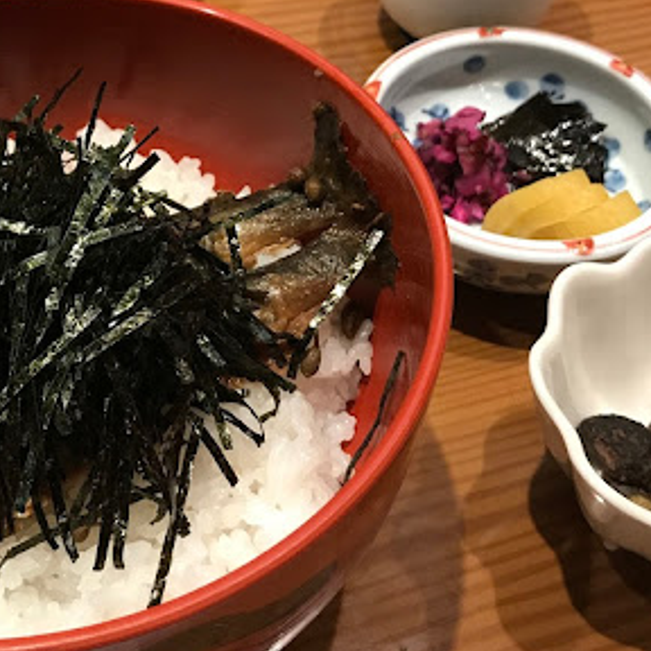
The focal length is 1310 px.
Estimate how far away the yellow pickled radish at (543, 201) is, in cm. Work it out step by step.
Endpoints: (484, 231), (588, 176)
Real size ≈ 3.4 cm
Size in the image = √((588 - 484)² + (231 - 176)²) = 118 px
Depth = focal length · real size / size in the image = 1310 · 3.4 / 118 = 37.7 cm
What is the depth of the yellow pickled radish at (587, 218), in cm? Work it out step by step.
Endpoints: (535, 238), (632, 198)
Real size ≈ 3.0 cm
Size in the image = √((632 - 535)² + (238 - 198)²) = 105 px
Depth = focal length · real size / size in the image = 1310 · 3.0 / 105 = 37.4 cm
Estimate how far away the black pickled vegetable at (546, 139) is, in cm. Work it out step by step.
Endpoints: (482, 129), (605, 129)
Real size ≈ 4.0 cm
Size in the image = 605 - 482 = 123 px
Depth = focal length · real size / size in the image = 1310 · 4.0 / 123 = 42.6 cm
